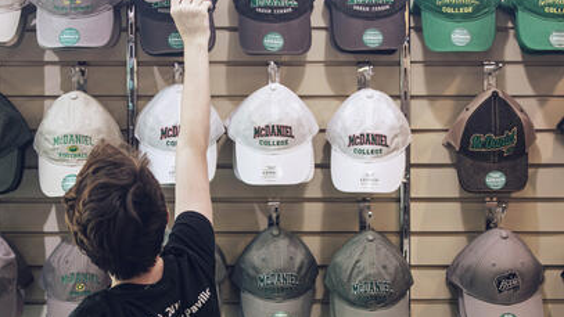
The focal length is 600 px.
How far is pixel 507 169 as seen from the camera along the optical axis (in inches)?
116

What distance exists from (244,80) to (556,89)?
164cm

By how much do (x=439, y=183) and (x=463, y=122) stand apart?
1.20 feet

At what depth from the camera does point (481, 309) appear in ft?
9.47

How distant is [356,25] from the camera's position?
288cm

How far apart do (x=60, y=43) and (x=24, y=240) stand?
1.06m

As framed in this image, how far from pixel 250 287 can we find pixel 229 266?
0.31 meters

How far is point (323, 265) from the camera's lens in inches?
122

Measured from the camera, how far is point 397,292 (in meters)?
2.80

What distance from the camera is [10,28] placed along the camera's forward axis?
279cm

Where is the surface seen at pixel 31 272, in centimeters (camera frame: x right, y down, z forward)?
(-128, 58, 302)

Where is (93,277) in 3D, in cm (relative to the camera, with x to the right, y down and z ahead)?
(-88, 56, 277)

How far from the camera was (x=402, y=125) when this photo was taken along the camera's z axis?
9.42 ft

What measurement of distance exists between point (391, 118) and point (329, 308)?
104cm

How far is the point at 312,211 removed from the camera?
3119 millimetres

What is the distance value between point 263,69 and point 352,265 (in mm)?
1092

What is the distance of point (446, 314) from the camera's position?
10.3 ft

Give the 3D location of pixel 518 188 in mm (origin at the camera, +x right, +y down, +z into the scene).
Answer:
(1160, 149, 2956)
